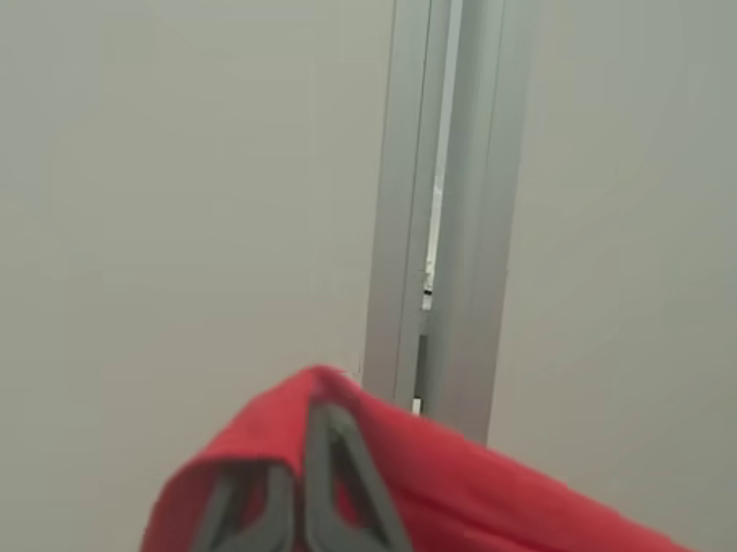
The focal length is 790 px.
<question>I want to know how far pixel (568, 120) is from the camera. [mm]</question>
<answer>About 425 mm.</answer>
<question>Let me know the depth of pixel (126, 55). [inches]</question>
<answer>I'd say 13.7 in.</answer>
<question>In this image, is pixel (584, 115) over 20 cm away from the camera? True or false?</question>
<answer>true</answer>
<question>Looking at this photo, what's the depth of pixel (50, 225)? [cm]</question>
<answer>34.1 cm.</answer>
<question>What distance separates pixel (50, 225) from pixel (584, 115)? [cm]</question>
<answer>roughly 27.0 cm</answer>
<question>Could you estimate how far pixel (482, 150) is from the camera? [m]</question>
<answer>0.404 m from the camera.</answer>
